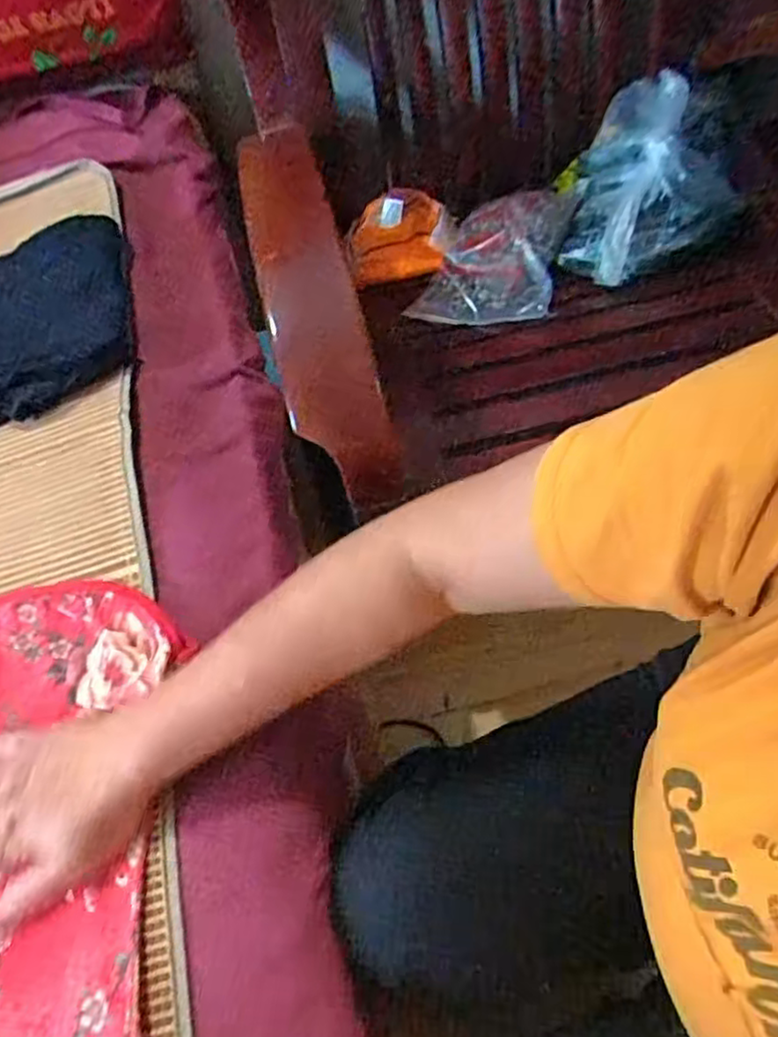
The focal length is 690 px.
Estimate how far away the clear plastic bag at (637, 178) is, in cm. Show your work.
Opposite edges: (646, 76), (644, 275)
True span ≈ 23.4 cm
Span in the image = sqrt((646 - 644)^2 + (275 - 76)^2) = 199 px
Depth = focal length * true span / span in the image = 690 * 23.4 / 199 = 81.1 cm
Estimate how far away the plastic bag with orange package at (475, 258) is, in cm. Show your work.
Opposite edges: (347, 246), (562, 245)
True span ≈ 27.2 cm
Span in the image = sqrt((562 - 347)^2 + (246 - 245)^2) = 215 px
Depth = focal length * true span / span in the image = 690 * 27.2 / 215 = 87.3 cm
